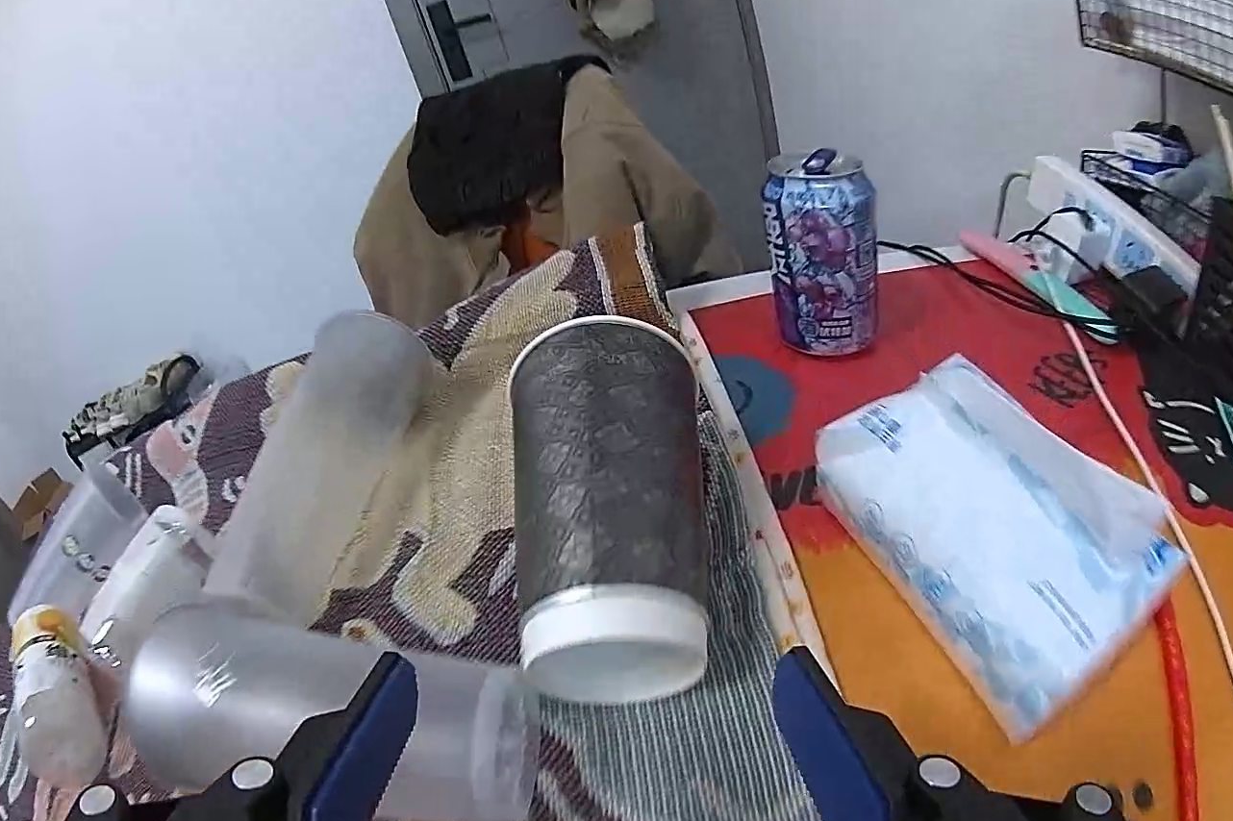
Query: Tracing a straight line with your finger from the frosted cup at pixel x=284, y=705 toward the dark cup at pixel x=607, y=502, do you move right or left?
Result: Right
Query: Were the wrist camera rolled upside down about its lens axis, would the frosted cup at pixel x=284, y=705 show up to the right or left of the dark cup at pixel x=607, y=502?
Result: Right
